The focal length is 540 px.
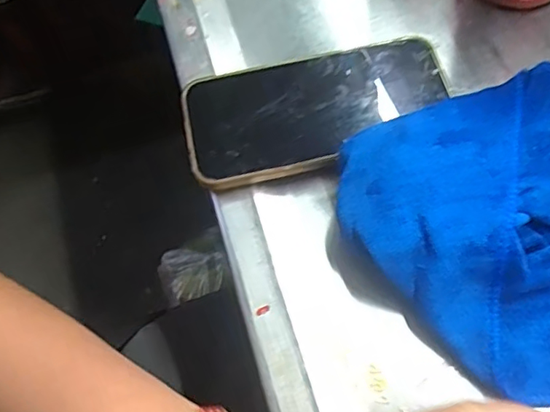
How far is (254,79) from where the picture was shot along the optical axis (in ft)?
1.13

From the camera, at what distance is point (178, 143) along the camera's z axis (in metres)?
1.12

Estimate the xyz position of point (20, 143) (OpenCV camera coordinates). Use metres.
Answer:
(-0.522, -0.128, 1.179)

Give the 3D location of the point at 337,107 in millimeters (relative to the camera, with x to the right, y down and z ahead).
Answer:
(38, -59, 323)

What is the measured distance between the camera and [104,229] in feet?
3.66

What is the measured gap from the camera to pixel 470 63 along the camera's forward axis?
1.116 ft

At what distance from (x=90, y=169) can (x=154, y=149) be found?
5.77 inches

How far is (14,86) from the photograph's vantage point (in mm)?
1096

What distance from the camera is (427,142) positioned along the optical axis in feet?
0.90

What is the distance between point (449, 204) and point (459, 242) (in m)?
0.02

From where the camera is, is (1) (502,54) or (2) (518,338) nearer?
(2) (518,338)

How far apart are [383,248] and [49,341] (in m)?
0.16

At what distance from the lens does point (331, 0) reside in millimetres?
379

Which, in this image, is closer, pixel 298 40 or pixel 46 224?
pixel 298 40

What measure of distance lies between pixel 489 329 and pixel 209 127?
193 mm

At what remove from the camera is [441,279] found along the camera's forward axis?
0.25 metres

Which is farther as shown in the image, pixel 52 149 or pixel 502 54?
pixel 52 149

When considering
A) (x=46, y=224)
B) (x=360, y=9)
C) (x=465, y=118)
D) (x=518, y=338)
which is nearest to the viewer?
(x=518, y=338)

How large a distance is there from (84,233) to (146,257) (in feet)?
0.47

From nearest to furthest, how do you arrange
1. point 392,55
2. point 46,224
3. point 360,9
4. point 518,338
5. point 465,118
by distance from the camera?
point 518,338 < point 465,118 < point 392,55 < point 360,9 < point 46,224

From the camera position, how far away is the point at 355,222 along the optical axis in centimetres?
27.3

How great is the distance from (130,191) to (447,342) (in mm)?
930

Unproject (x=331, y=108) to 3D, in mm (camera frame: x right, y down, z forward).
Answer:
(34, -58, 324)
